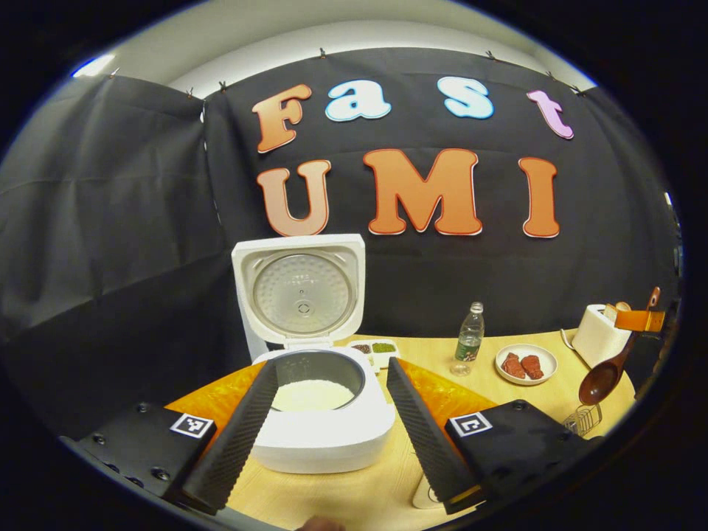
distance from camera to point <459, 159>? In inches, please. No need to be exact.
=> 24 inches
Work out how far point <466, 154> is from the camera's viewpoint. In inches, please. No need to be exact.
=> 23 inches
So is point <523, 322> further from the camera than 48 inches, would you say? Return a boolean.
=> False
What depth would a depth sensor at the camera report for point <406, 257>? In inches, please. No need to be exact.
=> 29 inches
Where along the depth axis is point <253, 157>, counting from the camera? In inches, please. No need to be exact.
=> 33 inches
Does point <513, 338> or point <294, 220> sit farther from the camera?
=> Point <294, 220>
